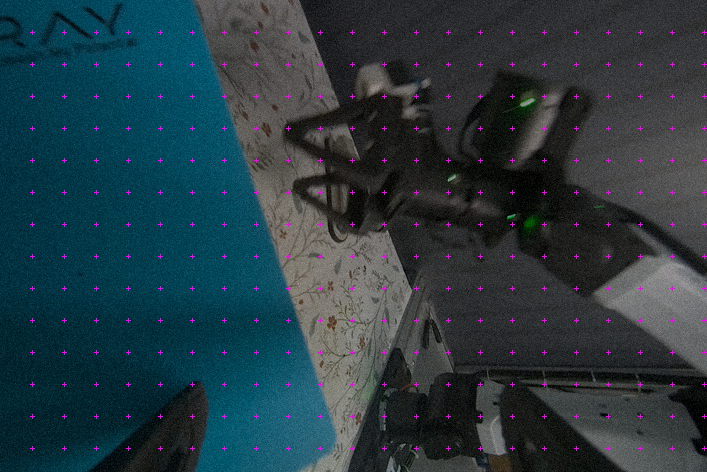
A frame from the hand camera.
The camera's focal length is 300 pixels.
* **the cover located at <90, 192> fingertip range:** 10.0cm
